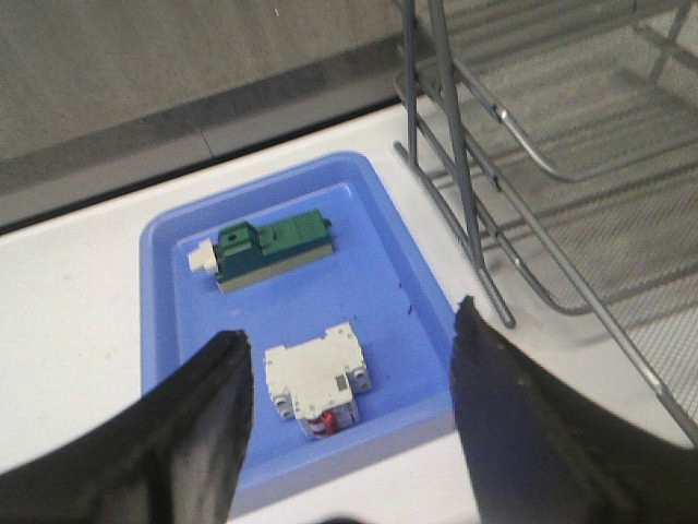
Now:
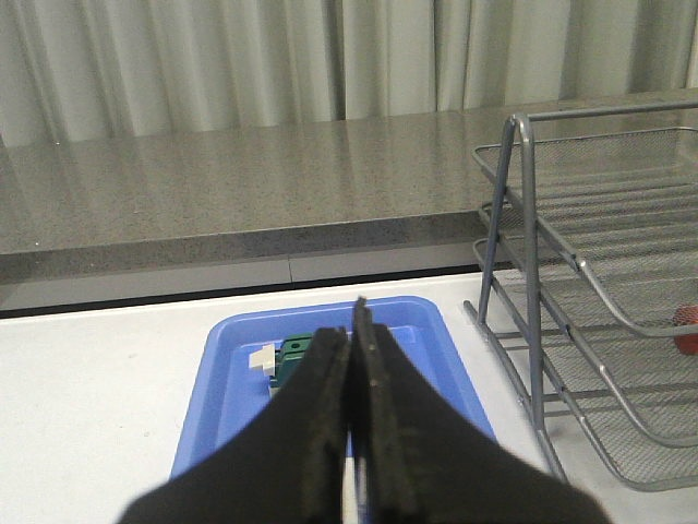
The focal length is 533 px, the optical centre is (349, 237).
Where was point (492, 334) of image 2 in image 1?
[425, 176]
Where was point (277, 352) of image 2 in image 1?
[215, 247]
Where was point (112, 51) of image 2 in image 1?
out of view
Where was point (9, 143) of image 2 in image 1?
out of view
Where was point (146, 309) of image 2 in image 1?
[65, 220]
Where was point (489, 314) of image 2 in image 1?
[419, 154]
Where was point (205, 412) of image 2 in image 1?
[158, 324]
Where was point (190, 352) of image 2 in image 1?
[126, 259]
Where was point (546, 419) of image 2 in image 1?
[485, 256]
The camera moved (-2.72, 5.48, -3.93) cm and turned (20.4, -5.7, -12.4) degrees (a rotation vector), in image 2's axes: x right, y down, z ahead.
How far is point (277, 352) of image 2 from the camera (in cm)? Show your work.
In image 1: (215, 247)
Lens distortion: small
Without the rotation = (215, 247) rotated by (-20.4, 5.7, 12.4) degrees = (243, 417)
Parallax in y = 417 - 352 = 65 px
Pixels from centre = 417 - 237 = 180 px
Depth = (focal length * move down - pixels from centre * move ahead) / parallax = (533 * 5.48 - 180 * (-3.93)) / 65 = (2920.84 - (-707.4)) / 65 = 3628.24 / 65 = 55.8 cm
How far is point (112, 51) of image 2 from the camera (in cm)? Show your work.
In image 1: out of view, so can't triangulate
Depth by eye: about 110.4 cm
